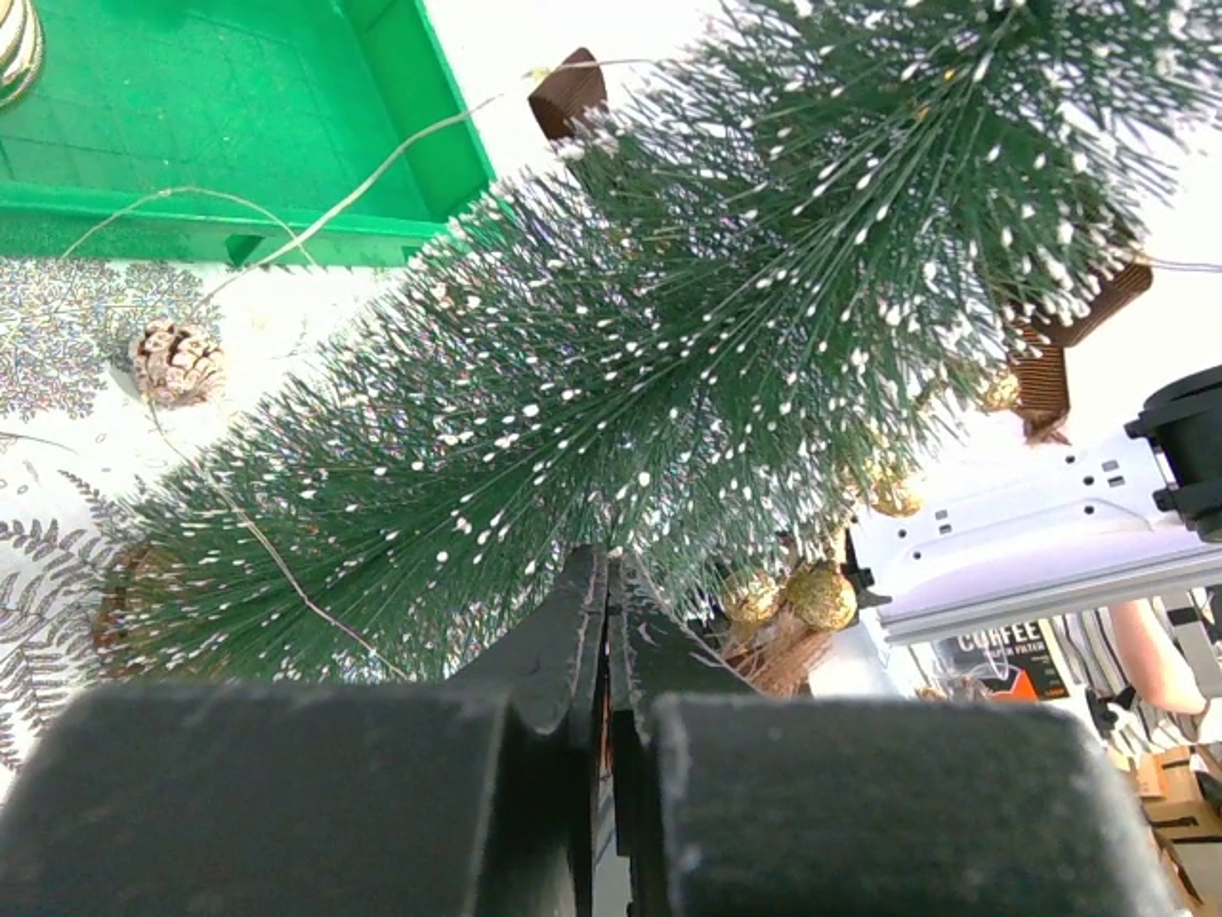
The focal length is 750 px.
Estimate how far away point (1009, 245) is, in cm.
13.5
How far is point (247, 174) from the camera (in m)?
0.42
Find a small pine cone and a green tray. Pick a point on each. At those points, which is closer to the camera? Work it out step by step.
Small pine cone: at (176, 362), depth ≈ 35.4 cm
Green tray: at (273, 104), depth ≈ 45.9 cm
Compare the depths: 35.4 < 45.9
Closer to the camera: small pine cone
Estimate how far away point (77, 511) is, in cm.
30.5
